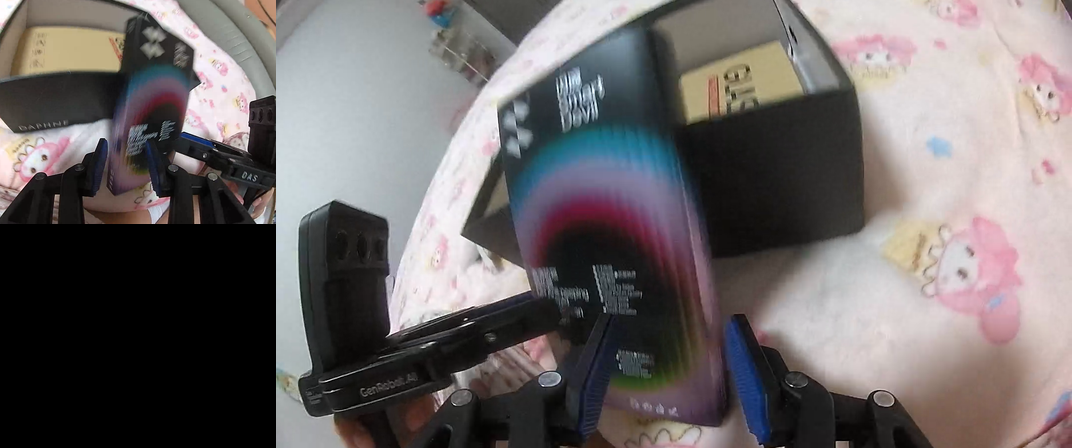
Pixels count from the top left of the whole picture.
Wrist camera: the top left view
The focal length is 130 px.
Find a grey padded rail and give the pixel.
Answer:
(235, 32)

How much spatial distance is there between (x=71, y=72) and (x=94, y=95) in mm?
40

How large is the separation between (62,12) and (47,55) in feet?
0.377

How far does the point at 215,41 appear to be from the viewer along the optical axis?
0.635 meters

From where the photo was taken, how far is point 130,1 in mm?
466

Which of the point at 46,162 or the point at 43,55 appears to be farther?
the point at 43,55

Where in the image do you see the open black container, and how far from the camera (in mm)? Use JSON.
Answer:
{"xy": [50, 97], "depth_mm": 102}

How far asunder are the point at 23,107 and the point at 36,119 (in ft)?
0.082

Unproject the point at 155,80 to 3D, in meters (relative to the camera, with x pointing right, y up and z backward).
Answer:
(0.016, 0.029, -0.118)

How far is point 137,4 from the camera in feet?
1.574

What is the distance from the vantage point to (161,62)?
0.117 metres

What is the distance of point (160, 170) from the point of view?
0.081 meters

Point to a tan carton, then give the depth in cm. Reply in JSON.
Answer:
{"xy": [69, 51], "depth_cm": 19.8}

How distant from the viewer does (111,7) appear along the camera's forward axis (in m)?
0.232

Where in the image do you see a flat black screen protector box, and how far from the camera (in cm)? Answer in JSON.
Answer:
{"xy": [155, 97], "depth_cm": 12.2}

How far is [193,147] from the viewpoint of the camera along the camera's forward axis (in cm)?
15.4

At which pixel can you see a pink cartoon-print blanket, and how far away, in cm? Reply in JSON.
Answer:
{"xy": [39, 158], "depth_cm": 12.0}

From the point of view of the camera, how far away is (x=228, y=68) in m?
0.417

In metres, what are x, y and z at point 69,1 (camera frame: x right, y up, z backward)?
(-0.130, 0.223, -0.176)

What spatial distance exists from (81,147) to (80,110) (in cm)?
4.8

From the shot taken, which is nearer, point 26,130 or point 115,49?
point 26,130
